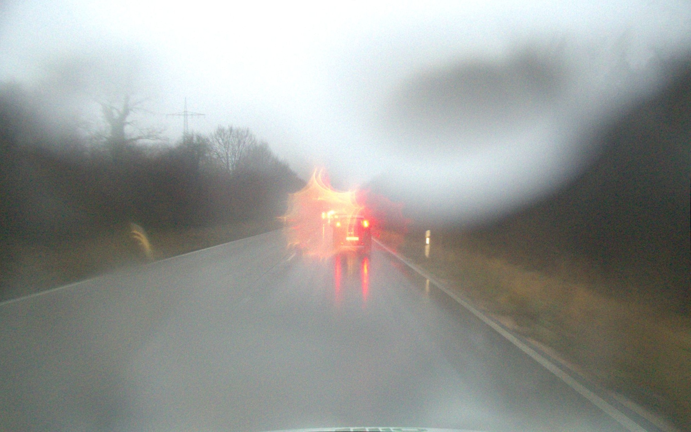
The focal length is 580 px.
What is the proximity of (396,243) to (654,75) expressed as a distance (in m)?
10.2

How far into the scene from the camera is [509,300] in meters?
9.84

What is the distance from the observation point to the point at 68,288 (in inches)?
461

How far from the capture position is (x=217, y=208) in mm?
48925

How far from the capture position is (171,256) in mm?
19659

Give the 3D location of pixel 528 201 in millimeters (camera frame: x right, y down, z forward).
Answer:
(6817, -389, 22334)

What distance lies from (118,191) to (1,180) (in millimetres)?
8871

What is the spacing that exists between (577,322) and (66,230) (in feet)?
60.1

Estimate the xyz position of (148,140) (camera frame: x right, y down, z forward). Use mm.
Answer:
(-11694, -3977, 33530)

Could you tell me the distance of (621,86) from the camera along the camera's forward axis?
22560 millimetres

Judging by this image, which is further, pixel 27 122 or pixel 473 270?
pixel 27 122

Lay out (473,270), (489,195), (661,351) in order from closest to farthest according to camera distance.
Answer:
1. (661,351)
2. (473,270)
3. (489,195)

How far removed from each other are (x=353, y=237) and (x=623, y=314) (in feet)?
51.1

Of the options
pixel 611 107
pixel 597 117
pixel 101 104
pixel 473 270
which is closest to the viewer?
pixel 473 270

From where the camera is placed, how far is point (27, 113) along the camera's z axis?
19.1 metres

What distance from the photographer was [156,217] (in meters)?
30.1

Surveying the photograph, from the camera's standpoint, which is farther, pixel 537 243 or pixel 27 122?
pixel 537 243

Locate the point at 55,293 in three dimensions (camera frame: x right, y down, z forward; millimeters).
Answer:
(-5711, 1496, 11249)

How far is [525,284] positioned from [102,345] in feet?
24.0

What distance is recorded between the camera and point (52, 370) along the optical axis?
5811mm

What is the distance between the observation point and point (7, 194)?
55.8ft

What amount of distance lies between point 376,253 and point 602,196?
1039 centimetres
